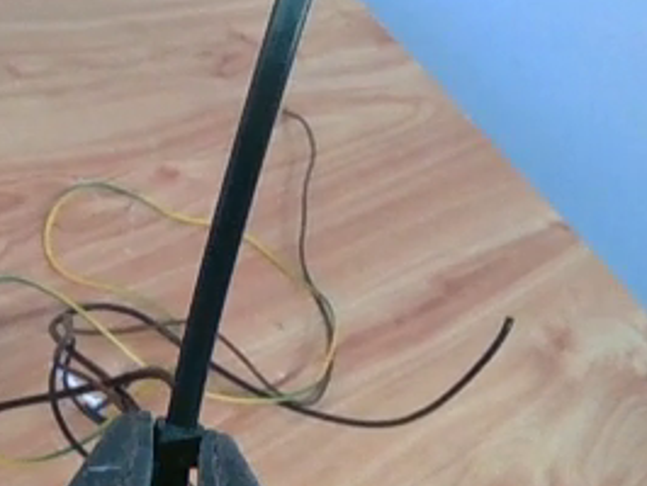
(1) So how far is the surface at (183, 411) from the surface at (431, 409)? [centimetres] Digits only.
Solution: 30.7
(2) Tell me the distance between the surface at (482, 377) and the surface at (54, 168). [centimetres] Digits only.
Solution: 22.4
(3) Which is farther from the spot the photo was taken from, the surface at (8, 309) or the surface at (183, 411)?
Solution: surface at (8, 309)
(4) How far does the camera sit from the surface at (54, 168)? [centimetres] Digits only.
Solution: 39.5
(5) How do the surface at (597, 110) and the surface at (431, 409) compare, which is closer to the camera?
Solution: surface at (431, 409)
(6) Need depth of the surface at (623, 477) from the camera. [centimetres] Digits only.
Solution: 47.9
